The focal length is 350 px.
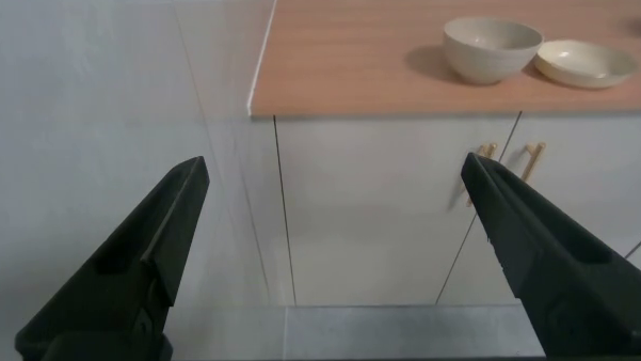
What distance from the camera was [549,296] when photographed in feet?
0.277

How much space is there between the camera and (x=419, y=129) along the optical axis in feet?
1.719

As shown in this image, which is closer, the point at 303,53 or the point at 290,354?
the point at 303,53

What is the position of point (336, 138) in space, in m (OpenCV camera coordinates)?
(0.024, -0.064, 0.532)

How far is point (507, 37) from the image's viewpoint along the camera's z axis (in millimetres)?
590

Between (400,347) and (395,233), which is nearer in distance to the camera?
(395,233)

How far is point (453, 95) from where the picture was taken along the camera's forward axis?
0.536 metres

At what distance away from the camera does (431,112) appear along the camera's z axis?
0.503 meters

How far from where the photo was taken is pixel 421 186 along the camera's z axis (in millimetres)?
606

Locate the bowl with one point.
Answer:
(492, 49)

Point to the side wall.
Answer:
(98, 72)

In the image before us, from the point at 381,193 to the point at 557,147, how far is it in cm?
28.6

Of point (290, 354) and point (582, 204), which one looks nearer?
point (582, 204)

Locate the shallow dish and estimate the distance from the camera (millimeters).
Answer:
(588,63), 607 millimeters

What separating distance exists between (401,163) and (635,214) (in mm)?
487

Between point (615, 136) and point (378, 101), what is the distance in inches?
14.82

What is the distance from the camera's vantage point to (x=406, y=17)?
2.608 feet

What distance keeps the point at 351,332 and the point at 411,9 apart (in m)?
0.883

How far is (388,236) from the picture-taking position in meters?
0.704

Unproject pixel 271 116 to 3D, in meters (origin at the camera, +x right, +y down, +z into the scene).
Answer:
(-0.072, -0.093, 0.509)
